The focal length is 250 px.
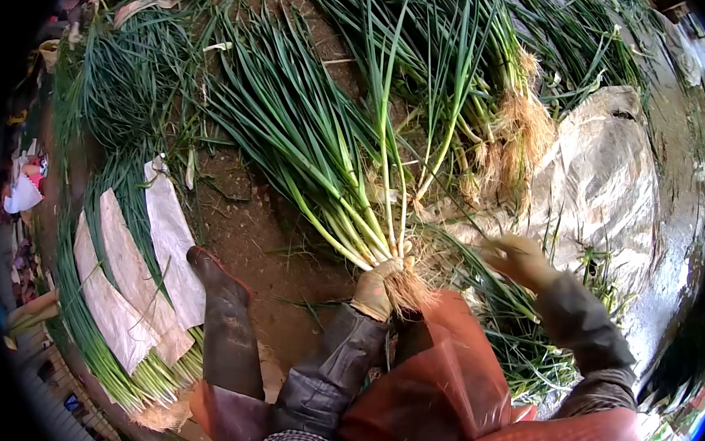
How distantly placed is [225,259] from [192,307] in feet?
0.635

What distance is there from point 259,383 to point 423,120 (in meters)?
0.657

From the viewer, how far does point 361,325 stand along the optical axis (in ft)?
1.157

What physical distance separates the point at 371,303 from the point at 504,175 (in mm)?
405

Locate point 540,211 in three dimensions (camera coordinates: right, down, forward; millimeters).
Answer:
(444, -23, 475)

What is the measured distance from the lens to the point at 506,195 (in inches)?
19.83

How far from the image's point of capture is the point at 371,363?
1.153 ft

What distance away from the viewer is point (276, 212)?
1.941 ft

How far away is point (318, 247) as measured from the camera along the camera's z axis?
1.931 ft

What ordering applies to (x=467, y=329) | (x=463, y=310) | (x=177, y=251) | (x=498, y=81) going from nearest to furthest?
(x=467, y=329)
(x=463, y=310)
(x=498, y=81)
(x=177, y=251)

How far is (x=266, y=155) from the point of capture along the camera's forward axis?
540mm

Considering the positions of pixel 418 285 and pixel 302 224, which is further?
pixel 302 224

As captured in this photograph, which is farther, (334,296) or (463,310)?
(334,296)

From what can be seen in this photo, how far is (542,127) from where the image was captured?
41.1 cm

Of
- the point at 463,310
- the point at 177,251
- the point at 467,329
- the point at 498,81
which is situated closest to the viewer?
the point at 467,329

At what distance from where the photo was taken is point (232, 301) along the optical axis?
21.28 inches

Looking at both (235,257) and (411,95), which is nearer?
(411,95)

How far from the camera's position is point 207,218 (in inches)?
24.47

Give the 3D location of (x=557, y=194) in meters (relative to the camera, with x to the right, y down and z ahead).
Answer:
(0.506, -0.066, 0.470)

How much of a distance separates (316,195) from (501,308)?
0.542m

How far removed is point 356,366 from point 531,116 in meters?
0.591

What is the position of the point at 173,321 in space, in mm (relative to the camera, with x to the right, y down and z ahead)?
(-527, 286, 550)

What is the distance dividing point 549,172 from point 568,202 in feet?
0.315
